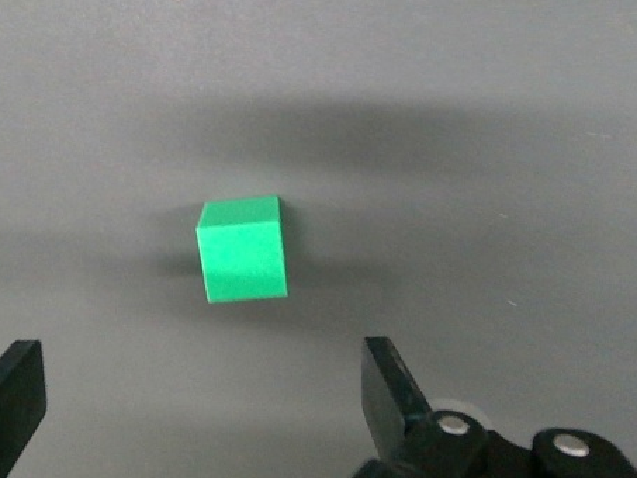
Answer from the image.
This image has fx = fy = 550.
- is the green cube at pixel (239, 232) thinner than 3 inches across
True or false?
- true
